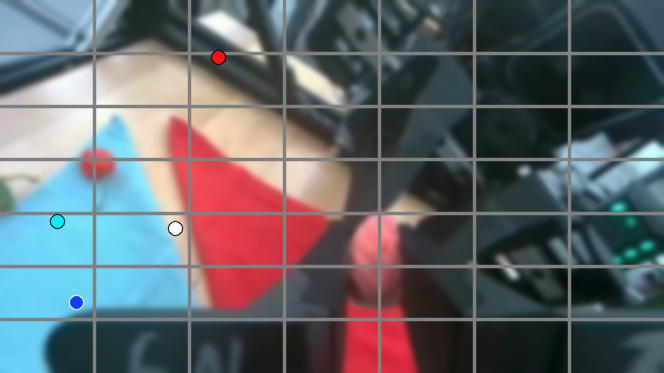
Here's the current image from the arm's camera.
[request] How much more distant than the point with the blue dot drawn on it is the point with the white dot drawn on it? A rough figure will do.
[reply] 2 inches
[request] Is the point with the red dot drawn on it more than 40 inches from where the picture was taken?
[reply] no
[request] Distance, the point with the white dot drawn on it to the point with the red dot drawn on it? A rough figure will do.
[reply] 9 inches
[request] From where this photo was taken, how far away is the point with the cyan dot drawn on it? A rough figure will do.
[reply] 9 inches
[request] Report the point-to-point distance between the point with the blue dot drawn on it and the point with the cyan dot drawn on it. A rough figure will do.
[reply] 2 inches
